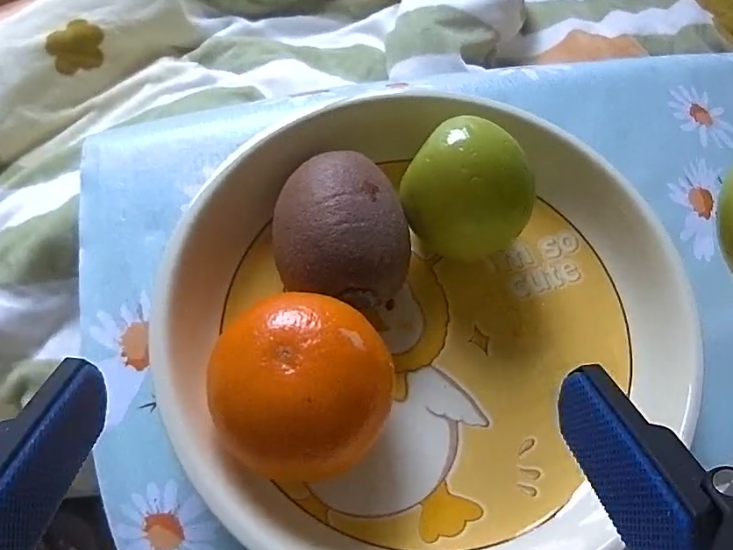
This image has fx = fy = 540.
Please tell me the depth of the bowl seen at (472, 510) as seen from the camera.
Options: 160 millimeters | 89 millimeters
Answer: 160 millimeters
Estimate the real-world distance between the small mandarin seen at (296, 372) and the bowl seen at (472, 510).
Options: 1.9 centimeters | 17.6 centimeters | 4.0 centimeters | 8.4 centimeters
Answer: 8.4 centimeters
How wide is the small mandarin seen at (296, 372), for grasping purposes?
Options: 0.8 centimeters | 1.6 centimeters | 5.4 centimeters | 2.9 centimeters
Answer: 5.4 centimeters
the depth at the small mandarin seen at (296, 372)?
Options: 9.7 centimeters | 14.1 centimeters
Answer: 14.1 centimeters
